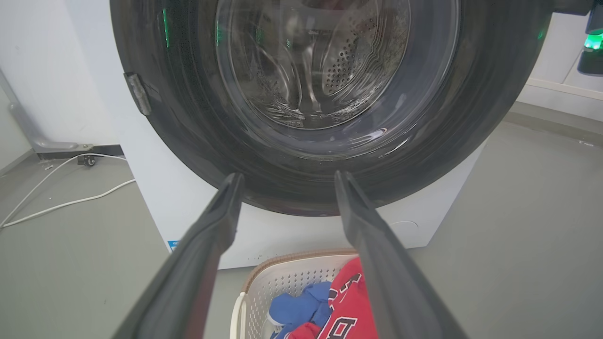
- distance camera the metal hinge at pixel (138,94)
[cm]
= 25.3
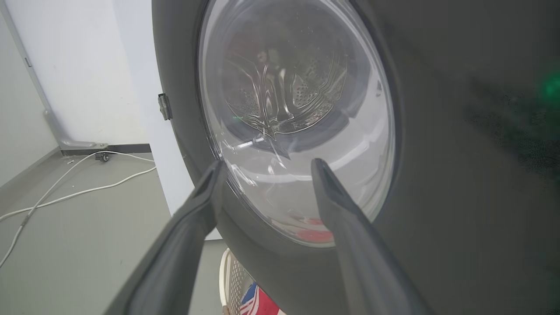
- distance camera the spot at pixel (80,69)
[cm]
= 87.2
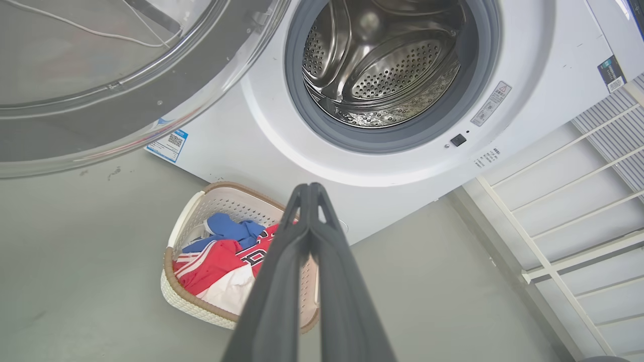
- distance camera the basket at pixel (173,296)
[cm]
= 37.2
